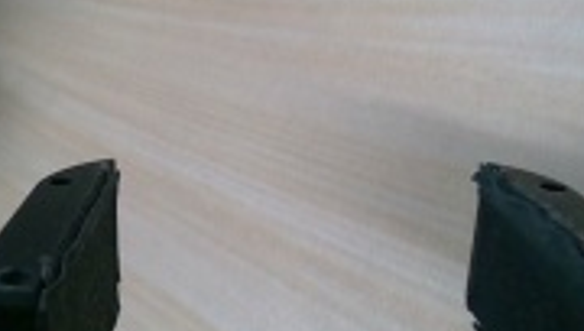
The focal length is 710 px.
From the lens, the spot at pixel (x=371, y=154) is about 0.166 meters away.
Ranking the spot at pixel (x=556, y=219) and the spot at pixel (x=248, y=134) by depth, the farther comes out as the spot at pixel (x=248, y=134).
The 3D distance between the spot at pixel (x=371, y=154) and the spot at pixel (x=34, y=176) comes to 0.162 meters.
